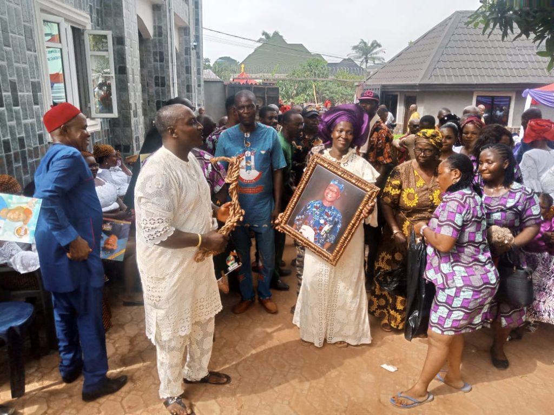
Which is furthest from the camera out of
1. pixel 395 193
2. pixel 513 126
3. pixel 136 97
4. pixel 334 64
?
pixel 334 64

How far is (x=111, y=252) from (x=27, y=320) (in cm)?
105

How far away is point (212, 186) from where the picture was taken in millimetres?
3818

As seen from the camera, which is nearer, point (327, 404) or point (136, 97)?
point (327, 404)

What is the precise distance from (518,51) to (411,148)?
13.3 metres

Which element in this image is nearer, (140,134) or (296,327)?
(296,327)

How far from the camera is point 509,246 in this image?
9.53ft

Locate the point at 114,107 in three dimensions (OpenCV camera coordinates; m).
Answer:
(-2.62, -1.62, 6.56)

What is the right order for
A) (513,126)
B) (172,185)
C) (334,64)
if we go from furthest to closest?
(334,64)
(513,126)
(172,185)

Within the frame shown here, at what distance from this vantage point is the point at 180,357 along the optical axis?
2.69 m

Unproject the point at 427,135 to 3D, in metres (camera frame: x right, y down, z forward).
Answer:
(1.26, -0.60, 3.42)

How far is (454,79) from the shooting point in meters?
13.8

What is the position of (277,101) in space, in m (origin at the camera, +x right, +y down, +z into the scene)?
(0.04, -4.77, 18.23)

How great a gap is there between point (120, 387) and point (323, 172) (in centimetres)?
227

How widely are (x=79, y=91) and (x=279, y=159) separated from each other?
430cm

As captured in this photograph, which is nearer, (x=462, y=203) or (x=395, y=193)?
(x=462, y=203)

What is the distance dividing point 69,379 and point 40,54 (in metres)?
3.64

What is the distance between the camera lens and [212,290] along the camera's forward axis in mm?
2844

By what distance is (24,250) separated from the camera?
3.26m

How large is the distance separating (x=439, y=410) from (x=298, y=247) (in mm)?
1856

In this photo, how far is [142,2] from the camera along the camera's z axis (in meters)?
9.64

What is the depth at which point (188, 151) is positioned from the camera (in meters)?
2.54

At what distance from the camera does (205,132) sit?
4.83 metres
